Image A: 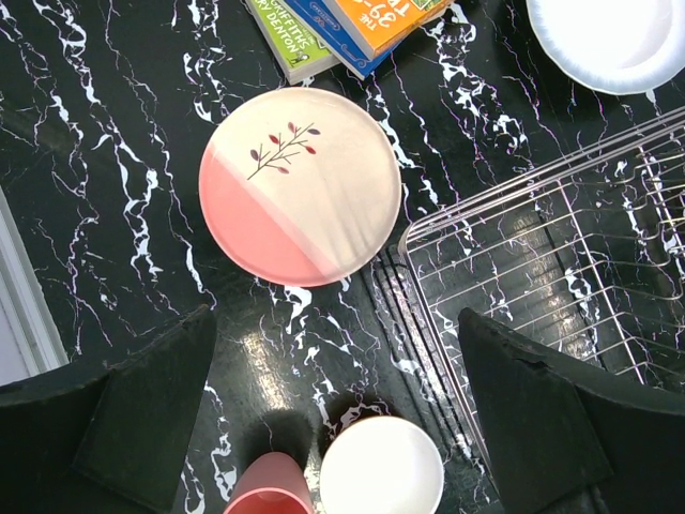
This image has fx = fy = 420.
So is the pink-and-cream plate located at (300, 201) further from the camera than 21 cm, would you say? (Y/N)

Y

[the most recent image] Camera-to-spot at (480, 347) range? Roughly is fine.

about 13 cm

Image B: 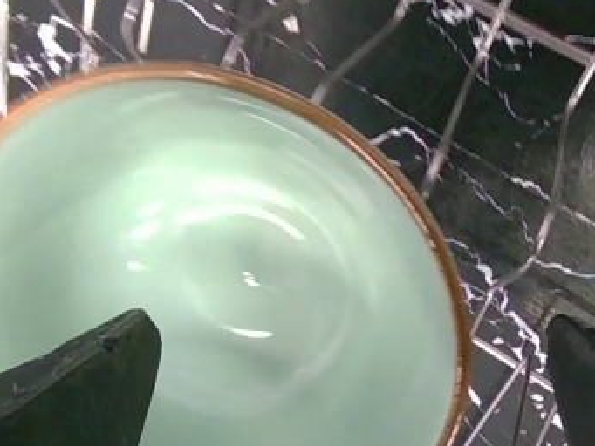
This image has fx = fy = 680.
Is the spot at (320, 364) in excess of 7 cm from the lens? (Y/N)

Y

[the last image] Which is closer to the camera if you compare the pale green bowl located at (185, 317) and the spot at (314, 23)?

the pale green bowl located at (185, 317)

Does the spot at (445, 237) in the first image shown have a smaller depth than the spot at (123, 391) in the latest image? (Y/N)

N

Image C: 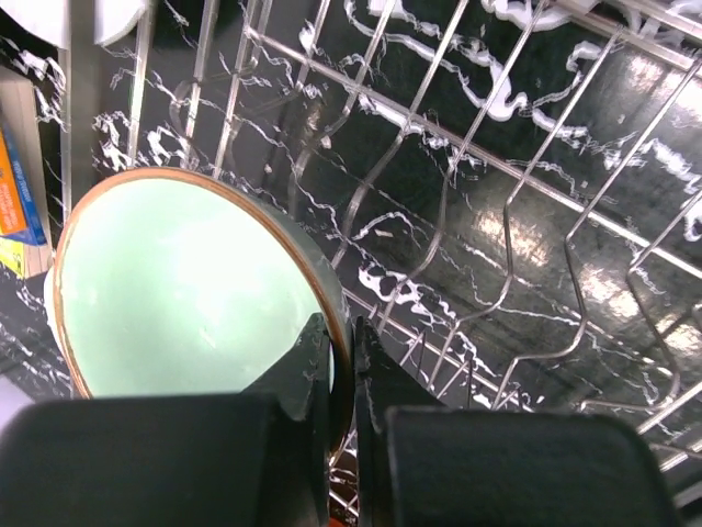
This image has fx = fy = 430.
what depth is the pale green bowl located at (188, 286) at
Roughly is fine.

about 16 cm

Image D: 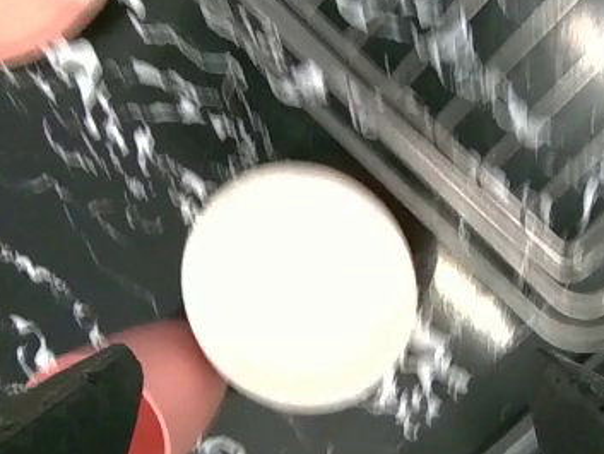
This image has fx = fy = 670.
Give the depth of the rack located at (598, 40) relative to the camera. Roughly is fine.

about 32 cm

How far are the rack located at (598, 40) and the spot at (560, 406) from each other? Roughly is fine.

about 25 cm

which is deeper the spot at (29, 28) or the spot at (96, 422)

the spot at (29, 28)

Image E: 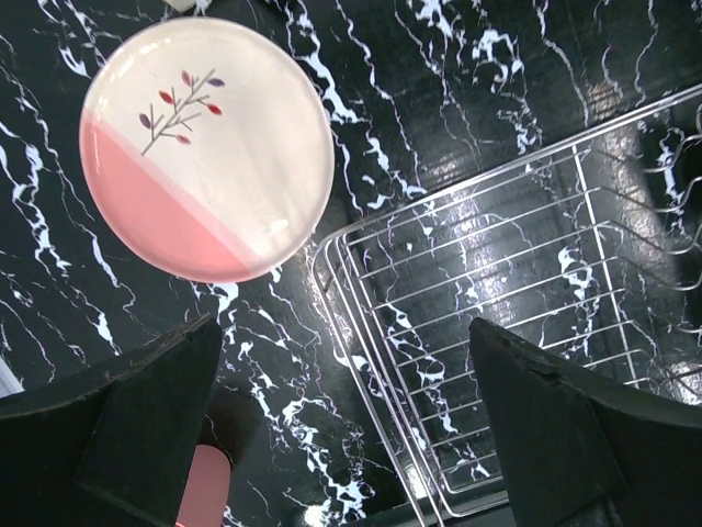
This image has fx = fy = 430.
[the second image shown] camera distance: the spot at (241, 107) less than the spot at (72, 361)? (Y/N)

N

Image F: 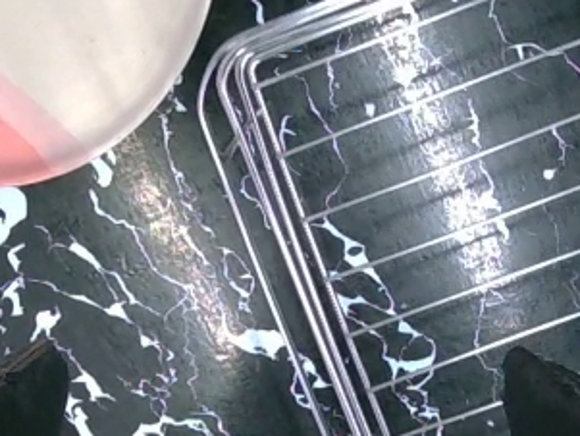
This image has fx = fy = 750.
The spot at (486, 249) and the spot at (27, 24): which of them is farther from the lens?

the spot at (486, 249)

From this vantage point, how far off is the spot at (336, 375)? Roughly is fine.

about 37 cm

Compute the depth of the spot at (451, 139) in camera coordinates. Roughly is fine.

about 34 cm

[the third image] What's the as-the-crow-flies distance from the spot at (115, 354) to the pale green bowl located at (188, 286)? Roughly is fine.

about 4 cm

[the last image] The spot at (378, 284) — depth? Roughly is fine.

about 36 cm

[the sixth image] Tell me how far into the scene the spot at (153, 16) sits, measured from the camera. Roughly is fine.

about 31 cm

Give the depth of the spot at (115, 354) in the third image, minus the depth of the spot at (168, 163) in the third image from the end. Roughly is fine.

-23 cm

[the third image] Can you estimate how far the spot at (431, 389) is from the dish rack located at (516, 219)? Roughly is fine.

about 17 cm

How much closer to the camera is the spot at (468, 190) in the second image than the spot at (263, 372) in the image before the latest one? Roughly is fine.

16 cm

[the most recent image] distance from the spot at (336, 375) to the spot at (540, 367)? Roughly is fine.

about 25 cm

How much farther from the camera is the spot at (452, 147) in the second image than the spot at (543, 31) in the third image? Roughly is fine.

6 cm

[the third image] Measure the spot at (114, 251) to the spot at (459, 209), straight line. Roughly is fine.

about 17 cm

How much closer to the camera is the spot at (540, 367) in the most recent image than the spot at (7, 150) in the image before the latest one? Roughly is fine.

23 cm

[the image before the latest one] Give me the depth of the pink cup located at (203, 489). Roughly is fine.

about 36 cm

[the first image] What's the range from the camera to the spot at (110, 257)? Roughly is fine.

about 42 cm

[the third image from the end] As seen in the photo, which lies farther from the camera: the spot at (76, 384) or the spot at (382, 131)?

the spot at (382, 131)

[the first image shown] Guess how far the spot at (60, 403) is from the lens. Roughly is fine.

about 7 cm

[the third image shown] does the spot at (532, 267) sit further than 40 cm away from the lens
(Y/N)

N

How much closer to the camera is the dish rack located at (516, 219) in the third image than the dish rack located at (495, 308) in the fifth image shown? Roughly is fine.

16 cm

